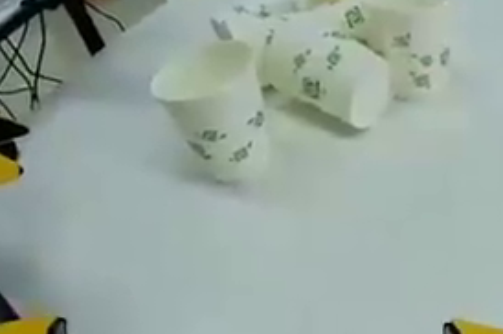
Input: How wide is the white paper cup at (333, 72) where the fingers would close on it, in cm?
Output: ~5.6 cm
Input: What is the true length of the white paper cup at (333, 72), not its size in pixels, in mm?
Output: ~103 mm
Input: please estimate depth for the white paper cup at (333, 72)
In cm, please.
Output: ~26.1 cm
